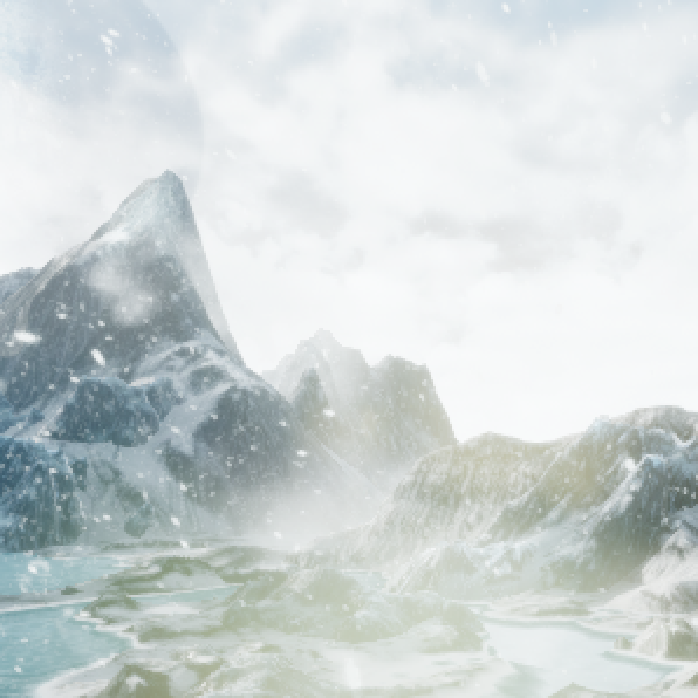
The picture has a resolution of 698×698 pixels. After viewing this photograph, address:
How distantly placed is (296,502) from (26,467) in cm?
1499

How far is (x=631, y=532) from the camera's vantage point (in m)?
18.9

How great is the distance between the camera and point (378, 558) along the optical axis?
86.4 feet

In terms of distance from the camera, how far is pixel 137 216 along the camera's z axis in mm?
79432

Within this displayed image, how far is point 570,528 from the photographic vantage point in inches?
802

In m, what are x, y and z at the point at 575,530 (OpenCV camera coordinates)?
(6.45, 5.20, 20.14)

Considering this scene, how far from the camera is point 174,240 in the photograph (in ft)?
252

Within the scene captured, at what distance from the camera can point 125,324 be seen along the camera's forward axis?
2663 inches

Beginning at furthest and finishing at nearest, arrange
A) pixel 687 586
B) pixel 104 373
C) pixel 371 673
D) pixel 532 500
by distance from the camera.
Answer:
pixel 104 373 → pixel 532 500 → pixel 687 586 → pixel 371 673

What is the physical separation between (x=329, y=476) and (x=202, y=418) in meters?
9.15

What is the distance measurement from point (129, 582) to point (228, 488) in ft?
88.3

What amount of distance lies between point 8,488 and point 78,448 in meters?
6.62

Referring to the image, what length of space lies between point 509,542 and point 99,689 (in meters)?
13.5

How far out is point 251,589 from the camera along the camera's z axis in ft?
49.2

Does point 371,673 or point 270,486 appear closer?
point 371,673

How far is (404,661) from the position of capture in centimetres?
1073

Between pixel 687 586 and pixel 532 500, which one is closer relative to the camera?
pixel 687 586

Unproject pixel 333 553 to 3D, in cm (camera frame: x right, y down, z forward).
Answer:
(-52, 761, 2692)

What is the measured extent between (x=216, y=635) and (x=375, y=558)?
14.2 metres

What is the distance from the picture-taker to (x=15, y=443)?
1724 inches

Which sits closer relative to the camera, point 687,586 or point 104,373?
point 687,586

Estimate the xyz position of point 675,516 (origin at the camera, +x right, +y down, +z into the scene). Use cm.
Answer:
(900, 459, 1909)

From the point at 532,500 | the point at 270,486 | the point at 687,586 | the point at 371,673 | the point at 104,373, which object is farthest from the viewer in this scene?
the point at 104,373
